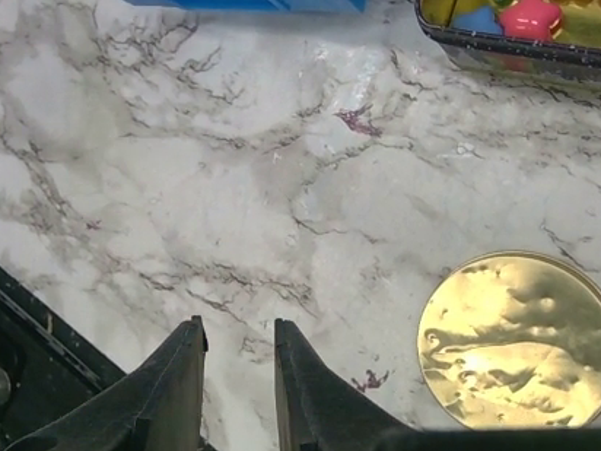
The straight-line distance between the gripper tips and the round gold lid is 15.2 centimeters.
